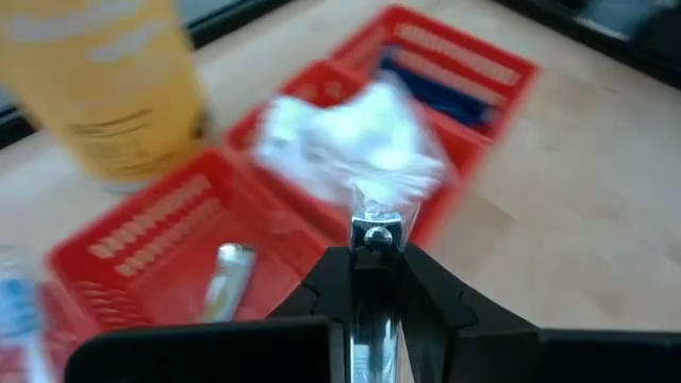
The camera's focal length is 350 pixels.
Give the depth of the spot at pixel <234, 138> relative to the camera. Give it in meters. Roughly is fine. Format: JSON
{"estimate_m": 0.24}

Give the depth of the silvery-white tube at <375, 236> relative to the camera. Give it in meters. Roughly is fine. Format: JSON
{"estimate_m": 0.10}

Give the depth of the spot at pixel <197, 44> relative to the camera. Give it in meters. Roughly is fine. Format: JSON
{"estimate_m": 0.37}

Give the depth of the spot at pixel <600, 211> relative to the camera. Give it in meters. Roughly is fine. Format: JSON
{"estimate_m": 0.29}

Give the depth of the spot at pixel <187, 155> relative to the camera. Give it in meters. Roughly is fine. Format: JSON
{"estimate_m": 0.26}

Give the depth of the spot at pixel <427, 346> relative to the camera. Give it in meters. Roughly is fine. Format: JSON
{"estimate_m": 0.07}

